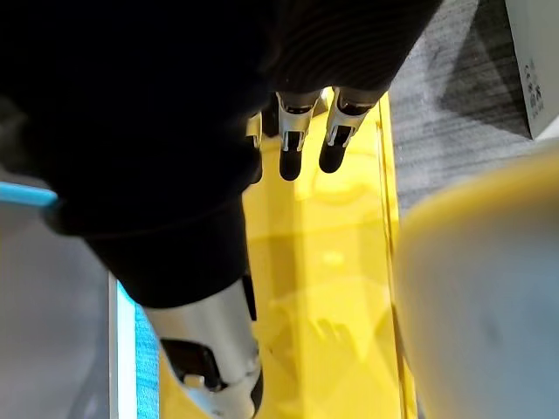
<question>Need depth of the point at [479, 367] from the camera.
(a) 14.0 centimeters
(b) 8.4 centimeters</question>
<answer>a</answer>
<question>What depth would a depth sensor at the camera report for the point at [272, 24]?
(a) 23.3 centimeters
(b) 5.3 centimeters
(c) 11.1 centimeters
(d) 2.5 centimeters</question>
<answer>b</answer>
<question>What is the depth value of the point at [438, 278]?
(a) 30.3 centimeters
(b) 16.3 centimeters</question>
<answer>b</answer>
<question>Which of these two is further from the camera: the point at [290, 147], the point at [486, 141]?
(a) the point at [290, 147]
(b) the point at [486, 141]</question>
<answer>b</answer>
